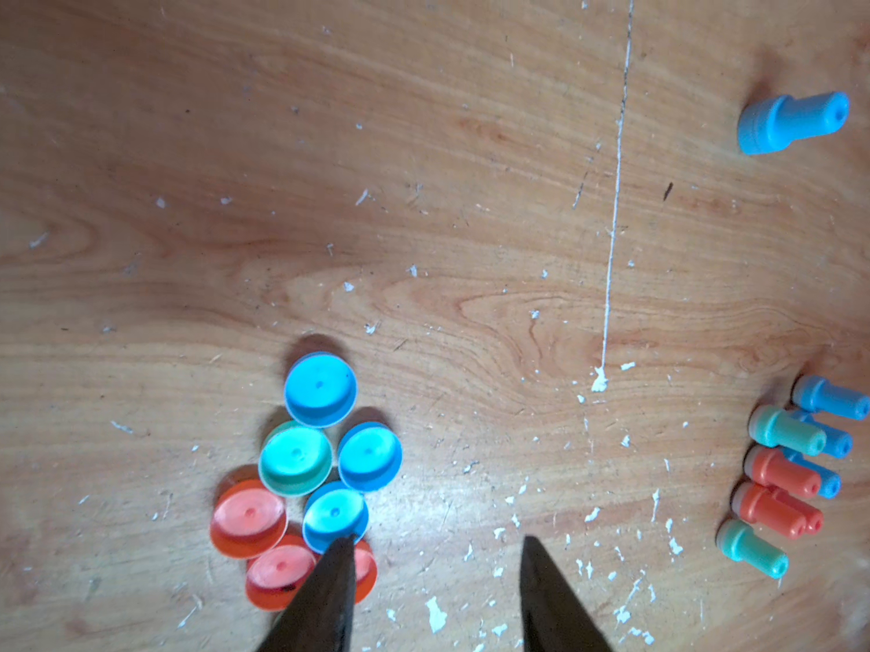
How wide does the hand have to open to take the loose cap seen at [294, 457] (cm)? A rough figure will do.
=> Just about 3 centimeters.
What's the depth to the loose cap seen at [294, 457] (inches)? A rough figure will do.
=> Estimated at 6 inches.
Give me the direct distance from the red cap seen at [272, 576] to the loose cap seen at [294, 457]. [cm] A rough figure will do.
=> It's about 5 centimeters.
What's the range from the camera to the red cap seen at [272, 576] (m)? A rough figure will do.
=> 0.16 meters or so.
